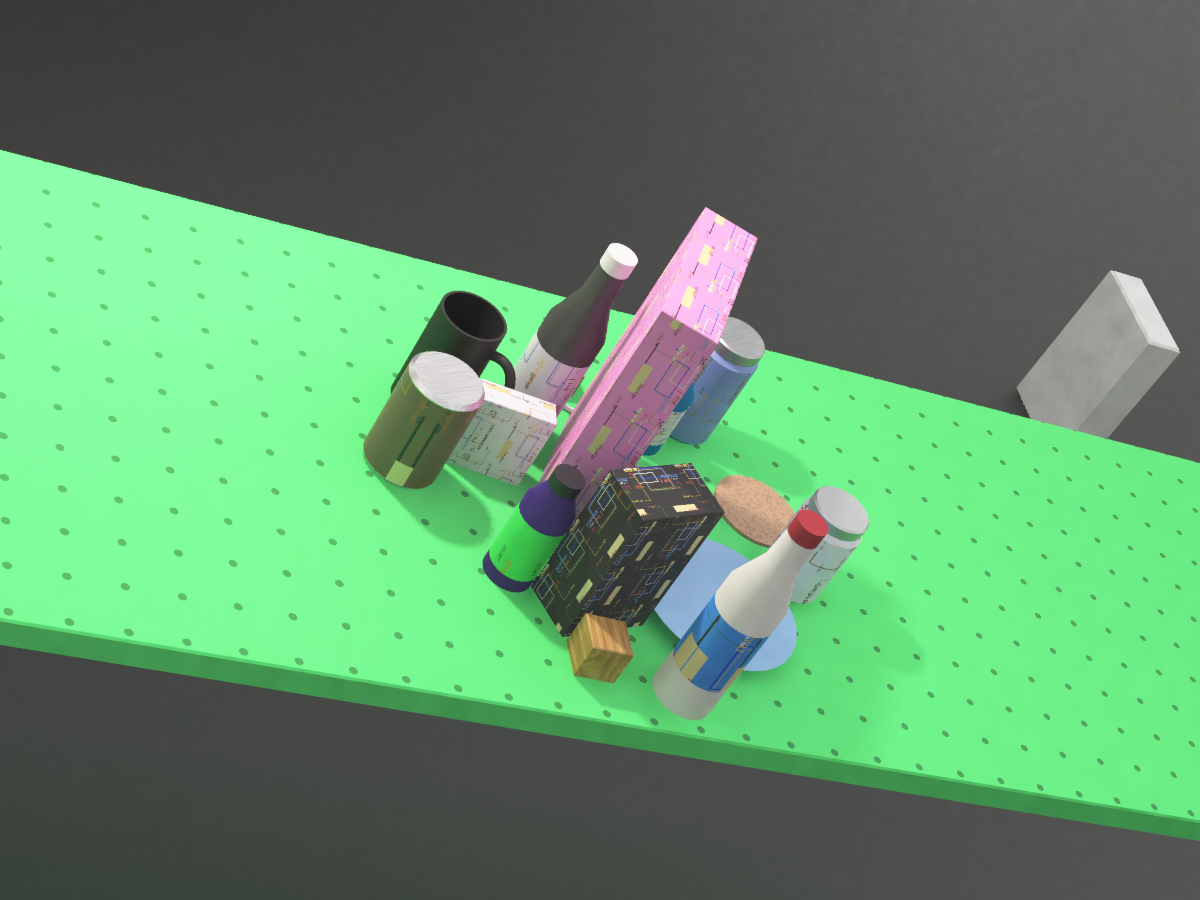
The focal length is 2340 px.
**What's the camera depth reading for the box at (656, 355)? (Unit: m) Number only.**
2.01

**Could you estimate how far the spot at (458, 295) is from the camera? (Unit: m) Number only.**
2.17

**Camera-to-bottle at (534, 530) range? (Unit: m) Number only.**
2.04

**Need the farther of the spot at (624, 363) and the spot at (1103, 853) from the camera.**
spot at (1103, 853)

